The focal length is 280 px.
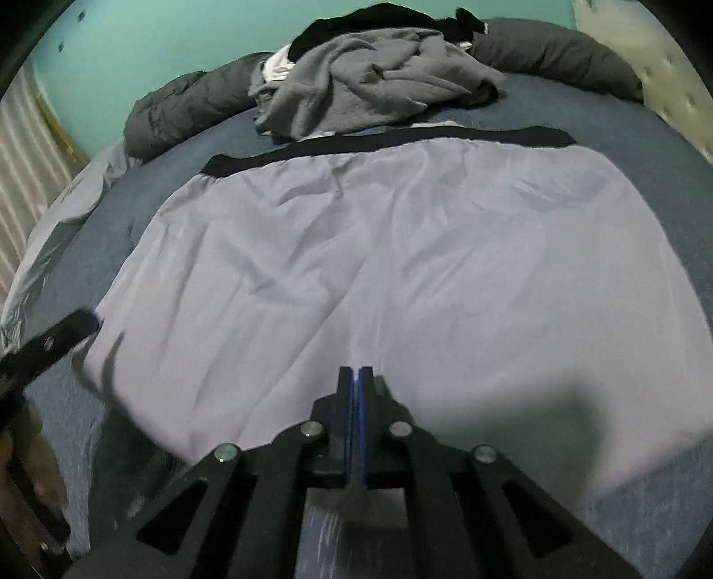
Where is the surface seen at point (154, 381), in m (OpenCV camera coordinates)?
(-0.136, 0.051, 0.144)

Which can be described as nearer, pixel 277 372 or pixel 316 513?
pixel 316 513

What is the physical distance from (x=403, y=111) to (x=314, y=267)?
1.032ft

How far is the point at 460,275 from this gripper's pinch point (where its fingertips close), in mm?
74

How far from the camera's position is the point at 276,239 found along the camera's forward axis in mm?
184

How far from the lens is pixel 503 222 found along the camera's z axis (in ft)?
0.482

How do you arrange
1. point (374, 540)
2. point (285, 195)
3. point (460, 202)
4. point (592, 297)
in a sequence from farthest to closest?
point (285, 195), point (460, 202), point (592, 297), point (374, 540)

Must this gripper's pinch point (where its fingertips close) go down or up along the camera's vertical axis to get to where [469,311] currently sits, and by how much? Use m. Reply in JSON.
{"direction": "up", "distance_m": 0.035}

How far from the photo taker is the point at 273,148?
329mm

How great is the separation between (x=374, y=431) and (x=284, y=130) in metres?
0.441

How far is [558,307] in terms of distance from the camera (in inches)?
4.36

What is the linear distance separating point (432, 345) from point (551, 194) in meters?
0.147

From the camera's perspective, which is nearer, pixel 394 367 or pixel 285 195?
pixel 394 367

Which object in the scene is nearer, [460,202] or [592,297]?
[592,297]

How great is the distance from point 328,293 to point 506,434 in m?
0.113

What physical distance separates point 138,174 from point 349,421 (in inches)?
37.03

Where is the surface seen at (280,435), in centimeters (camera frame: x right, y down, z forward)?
(-2.3, 3.9, 7.5)

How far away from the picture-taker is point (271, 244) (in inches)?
7.17

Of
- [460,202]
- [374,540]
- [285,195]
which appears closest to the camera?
[374,540]

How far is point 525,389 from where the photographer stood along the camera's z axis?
0.100 metres

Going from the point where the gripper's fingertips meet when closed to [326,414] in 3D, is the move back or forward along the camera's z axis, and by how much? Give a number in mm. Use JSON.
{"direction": "back", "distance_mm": 40}

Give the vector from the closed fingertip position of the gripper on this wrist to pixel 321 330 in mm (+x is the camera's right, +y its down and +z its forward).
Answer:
(-19, -25, 8)

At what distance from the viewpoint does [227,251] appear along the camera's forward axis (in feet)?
0.618

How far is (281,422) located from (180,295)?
133 millimetres

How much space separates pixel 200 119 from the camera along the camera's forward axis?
0.576 meters

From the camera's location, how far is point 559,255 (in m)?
0.125

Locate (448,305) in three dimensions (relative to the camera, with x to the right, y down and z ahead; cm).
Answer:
(4.4, -0.1, 12.8)
